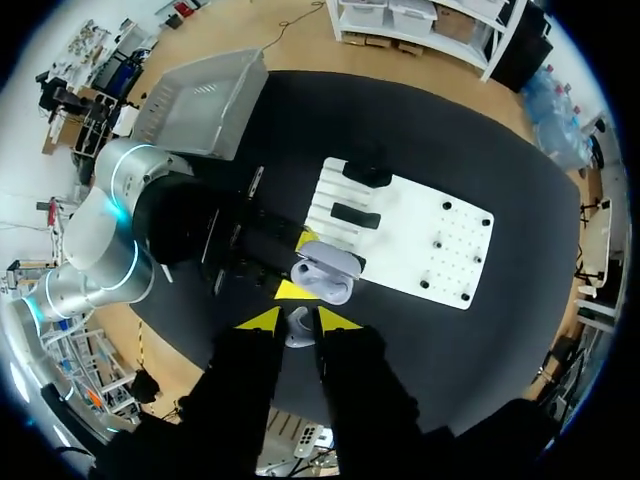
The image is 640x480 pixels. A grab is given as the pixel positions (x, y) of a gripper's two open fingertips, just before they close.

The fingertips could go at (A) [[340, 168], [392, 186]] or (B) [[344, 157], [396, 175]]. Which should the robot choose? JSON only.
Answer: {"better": "A", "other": "slips"}

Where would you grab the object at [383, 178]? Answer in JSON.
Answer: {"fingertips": [[362, 193], [370, 163]]}

